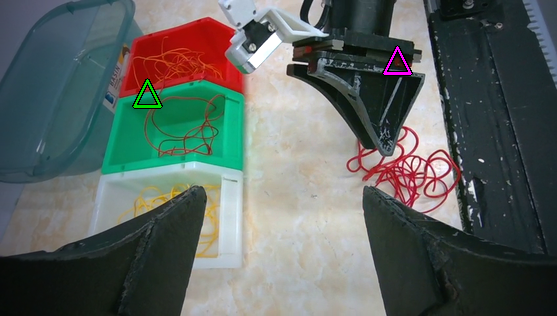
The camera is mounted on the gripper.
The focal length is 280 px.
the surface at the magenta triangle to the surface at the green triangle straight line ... 33.8 cm
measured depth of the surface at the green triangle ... 40.7 cm
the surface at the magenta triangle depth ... 23.2 cm
